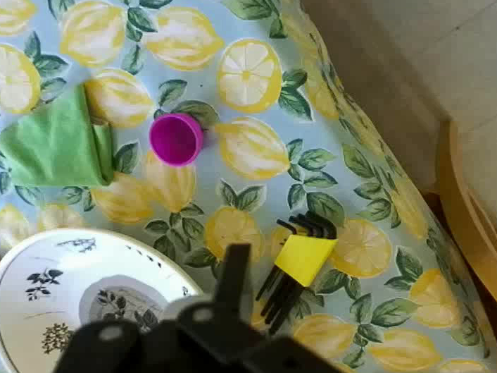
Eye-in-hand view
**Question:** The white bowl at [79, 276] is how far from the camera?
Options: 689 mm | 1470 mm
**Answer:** 689 mm

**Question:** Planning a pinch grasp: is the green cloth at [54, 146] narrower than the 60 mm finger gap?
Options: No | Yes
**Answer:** No

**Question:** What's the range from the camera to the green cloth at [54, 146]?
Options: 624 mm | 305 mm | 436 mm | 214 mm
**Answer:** 624 mm

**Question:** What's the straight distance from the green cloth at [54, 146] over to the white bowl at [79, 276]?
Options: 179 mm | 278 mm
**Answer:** 179 mm

